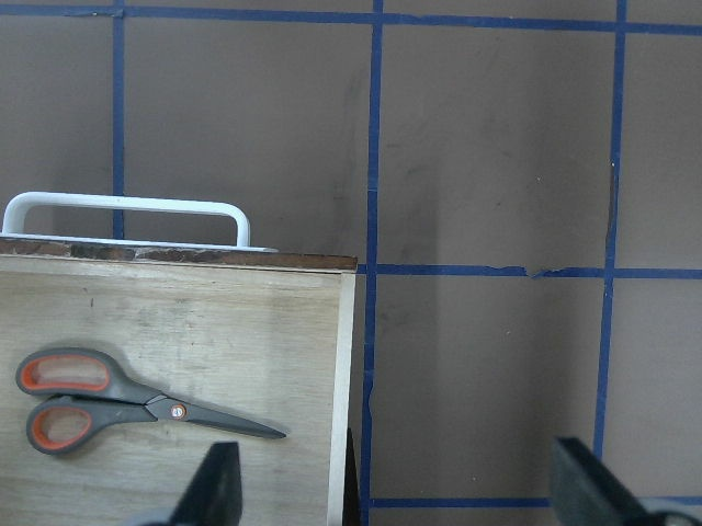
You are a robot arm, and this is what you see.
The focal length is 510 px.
**Question:** Please identify which of the point at (81, 369) and the point at (234, 34) is nearest the camera.
Options: the point at (81, 369) | the point at (234, 34)
**Answer:** the point at (81, 369)

**Question:** Which object lies further away from the lens, the point at (577, 106) or the point at (190, 390)?
Options: the point at (577, 106) | the point at (190, 390)
**Answer:** the point at (577, 106)

**Question:** what's the real distance the point at (124, 146) to the point at (190, 390)
Options: 35.3 cm | 25.0 cm
**Answer:** 25.0 cm

**Question:** Could you figure out which of the point at (80, 271) and the point at (634, 29) is farther away?
Options: the point at (80, 271) | the point at (634, 29)
**Answer:** the point at (634, 29)

**Question:** Tell me the distance between the camera and the point at (124, 146).
Options: 105.3 cm | 48.3 cm | 22.2 cm | 229.7 cm
**Answer:** 48.3 cm

